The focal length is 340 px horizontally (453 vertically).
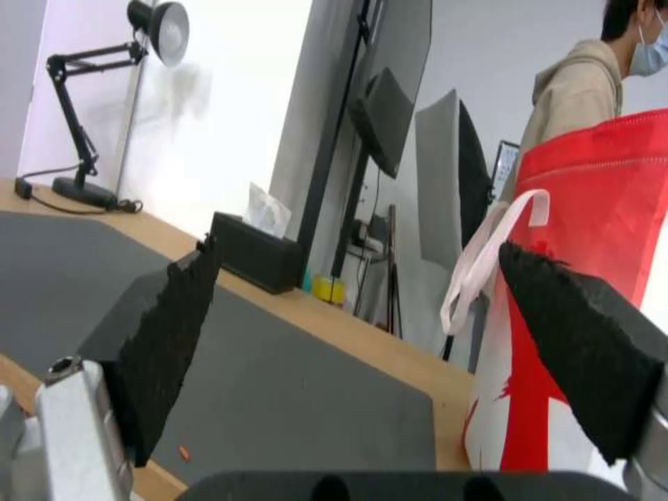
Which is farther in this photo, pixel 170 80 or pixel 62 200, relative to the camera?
pixel 170 80

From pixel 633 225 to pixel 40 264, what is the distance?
68.3 cm

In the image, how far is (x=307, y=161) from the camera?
1172 mm

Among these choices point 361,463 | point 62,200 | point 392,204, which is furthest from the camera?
point 392,204

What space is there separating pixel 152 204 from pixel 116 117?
24.6 centimetres

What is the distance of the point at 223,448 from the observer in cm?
31.5

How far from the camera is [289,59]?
0.97 meters

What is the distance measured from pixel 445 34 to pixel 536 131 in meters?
2.38

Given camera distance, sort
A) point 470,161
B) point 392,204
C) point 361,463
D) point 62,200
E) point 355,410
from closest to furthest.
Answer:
point 361,463 < point 355,410 < point 62,200 < point 470,161 < point 392,204

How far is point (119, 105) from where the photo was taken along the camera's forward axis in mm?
1098

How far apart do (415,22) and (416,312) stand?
2.27m

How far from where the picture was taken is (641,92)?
99.38 inches

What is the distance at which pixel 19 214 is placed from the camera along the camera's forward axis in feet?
2.07

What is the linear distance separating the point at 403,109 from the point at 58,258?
4.071 feet

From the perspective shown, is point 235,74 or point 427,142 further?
point 427,142

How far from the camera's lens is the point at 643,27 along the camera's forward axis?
1.07m

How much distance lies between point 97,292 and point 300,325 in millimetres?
341

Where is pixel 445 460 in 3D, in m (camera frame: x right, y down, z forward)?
(0.141, 0.198, 0.429)

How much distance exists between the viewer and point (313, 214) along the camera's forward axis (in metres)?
1.09

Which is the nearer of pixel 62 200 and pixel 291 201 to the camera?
pixel 62 200

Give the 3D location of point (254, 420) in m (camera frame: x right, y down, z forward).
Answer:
(-0.087, 0.136, 0.365)

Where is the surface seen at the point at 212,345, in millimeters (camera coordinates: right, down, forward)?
(-170, 96, 471)

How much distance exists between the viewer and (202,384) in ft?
1.27
